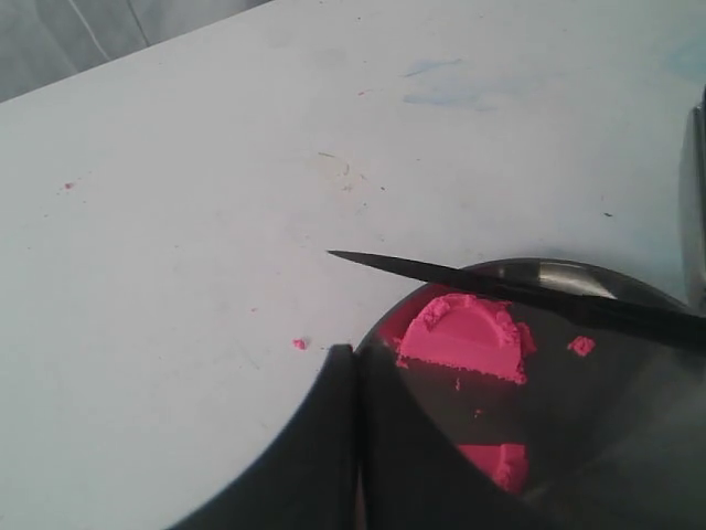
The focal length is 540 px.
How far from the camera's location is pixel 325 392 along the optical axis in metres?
0.09

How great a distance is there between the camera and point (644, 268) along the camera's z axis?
366mm

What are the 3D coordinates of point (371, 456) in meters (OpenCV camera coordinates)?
(0.003, 0.032, 0.080)

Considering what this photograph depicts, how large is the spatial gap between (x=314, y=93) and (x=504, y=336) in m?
0.28

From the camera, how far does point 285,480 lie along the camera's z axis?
69 mm

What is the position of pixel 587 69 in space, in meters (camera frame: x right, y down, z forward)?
(0.205, -0.149, 0.476)

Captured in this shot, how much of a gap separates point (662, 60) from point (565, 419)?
33.9cm

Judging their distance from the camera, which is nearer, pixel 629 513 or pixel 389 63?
pixel 629 513

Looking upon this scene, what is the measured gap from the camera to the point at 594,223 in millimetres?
389

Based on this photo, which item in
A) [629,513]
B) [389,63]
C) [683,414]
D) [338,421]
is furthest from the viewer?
[389,63]

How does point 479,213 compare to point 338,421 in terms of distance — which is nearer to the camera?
point 338,421

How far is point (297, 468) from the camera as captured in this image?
72mm

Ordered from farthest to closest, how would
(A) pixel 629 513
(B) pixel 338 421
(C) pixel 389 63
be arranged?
(C) pixel 389 63
(A) pixel 629 513
(B) pixel 338 421

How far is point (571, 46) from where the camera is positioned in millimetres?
493

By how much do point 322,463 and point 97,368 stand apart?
33.0 cm

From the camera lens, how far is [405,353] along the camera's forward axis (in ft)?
1.07

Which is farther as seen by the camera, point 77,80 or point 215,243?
point 77,80

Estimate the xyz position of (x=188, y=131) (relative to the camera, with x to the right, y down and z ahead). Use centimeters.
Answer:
(-13.9, -9.2, 46.6)

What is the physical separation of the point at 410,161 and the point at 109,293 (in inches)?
9.62

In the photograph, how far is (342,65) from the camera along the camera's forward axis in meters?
0.50

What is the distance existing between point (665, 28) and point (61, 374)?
0.57 meters

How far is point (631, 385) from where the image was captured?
0.32 meters

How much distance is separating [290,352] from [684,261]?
0.868 feet
